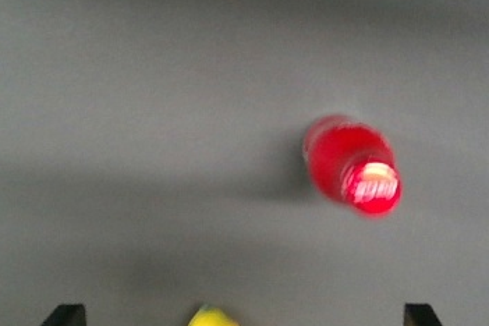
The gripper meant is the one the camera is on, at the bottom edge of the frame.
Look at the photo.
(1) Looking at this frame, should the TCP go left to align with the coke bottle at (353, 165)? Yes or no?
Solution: no
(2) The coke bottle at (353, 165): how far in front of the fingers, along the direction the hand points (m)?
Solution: Around 0.108 m to go.
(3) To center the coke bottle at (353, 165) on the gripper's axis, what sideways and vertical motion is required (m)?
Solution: Shift 0.048 m to the right and 0.023 m up.
